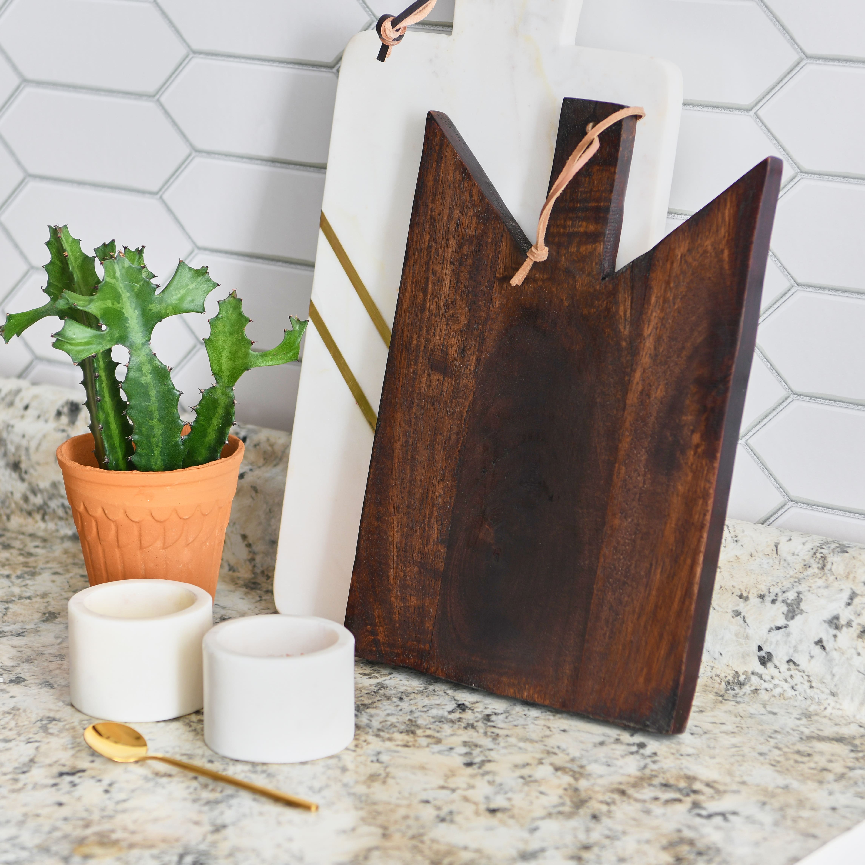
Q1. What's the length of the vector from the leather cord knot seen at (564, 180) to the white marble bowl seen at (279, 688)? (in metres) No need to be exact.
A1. ~0.27 metres

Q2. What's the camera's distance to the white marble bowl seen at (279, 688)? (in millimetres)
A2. ~599 millimetres

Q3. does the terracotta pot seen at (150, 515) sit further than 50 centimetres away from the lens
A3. Yes

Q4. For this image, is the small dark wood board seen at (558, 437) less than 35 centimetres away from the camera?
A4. No

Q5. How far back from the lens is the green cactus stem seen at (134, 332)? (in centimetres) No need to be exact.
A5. ~69 centimetres

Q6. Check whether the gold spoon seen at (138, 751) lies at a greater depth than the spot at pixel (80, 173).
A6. No

